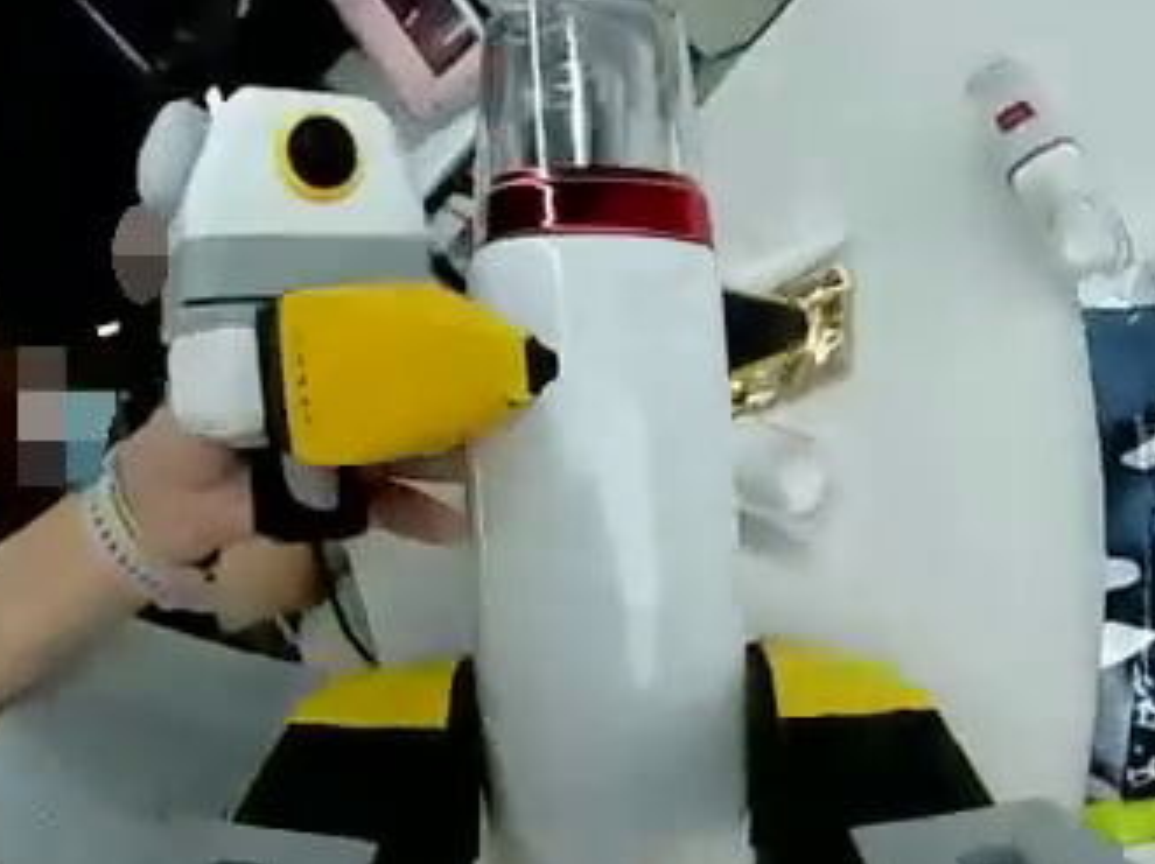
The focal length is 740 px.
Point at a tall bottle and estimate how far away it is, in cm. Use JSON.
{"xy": [600, 498], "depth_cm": 9.5}
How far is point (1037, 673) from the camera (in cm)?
13.3
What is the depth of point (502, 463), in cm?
10.0
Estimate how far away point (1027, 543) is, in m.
0.159
